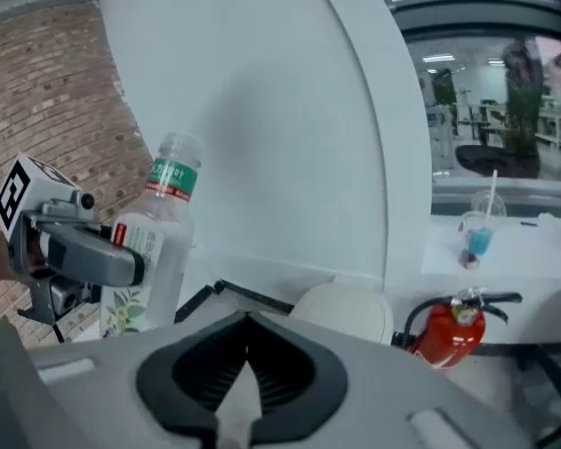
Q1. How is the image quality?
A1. The image is somewhat soft, with wide-angle distortion and fairly even indoor light.

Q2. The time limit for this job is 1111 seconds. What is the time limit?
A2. 1111 seconds

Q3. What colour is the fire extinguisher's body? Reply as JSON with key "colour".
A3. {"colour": "red"}

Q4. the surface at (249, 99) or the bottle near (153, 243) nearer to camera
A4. bottle near (153, 243)

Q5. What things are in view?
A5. Bottle, grippers, fire extinguisher, cup with straw, brick wall, window

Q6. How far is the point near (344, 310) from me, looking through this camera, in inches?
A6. 13.8

